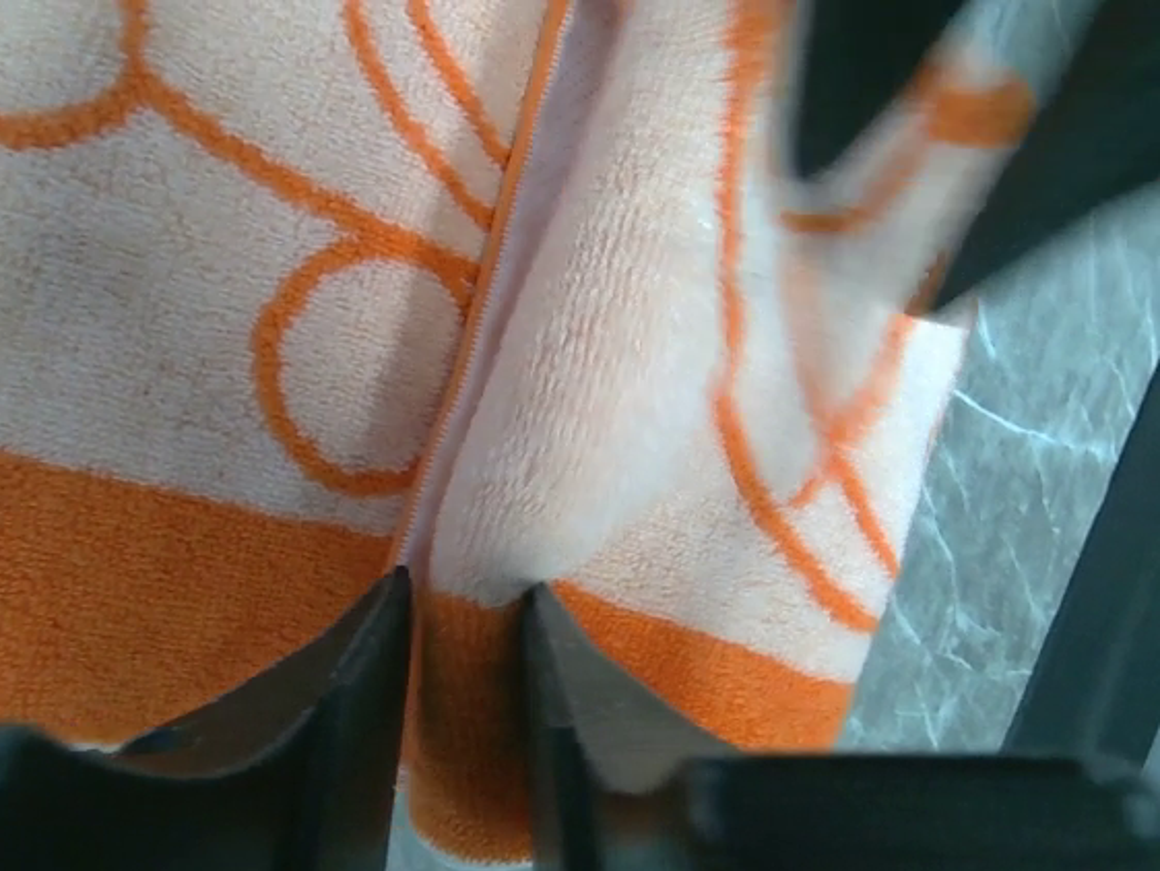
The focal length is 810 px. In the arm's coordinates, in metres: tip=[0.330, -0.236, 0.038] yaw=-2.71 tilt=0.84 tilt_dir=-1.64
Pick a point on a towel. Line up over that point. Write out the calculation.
Towel: pixel (248, 304)
Where the gripper would land: (464, 596)
Gap right in the picture: about -0.033 m
Gap up in the picture: about 0.052 m
Picture right, in the arm's axes = (cos(yaw), sin(yaw)) = (cos(-2.71), sin(-2.71)) = (-0.908, -0.418)
Picture up, in the arm's axes = (-sin(yaw), cos(yaw)) = (0.418, -0.908)
Move = gap right * picture right + gap up * picture up = -0.033 * (-0.908, -0.418) + 0.052 * (0.418, -0.908) = (0.052, -0.033) m
Goal = tip + move = (0.330, -0.236) + (0.052, -0.033) = (0.382, -0.269) m
Distance to move = sqrt(0.052^2 + (-0.033)^2) = 0.062 m
Lined up to begin with (within 0.02 m)? 0.062 >= 0.02, so no
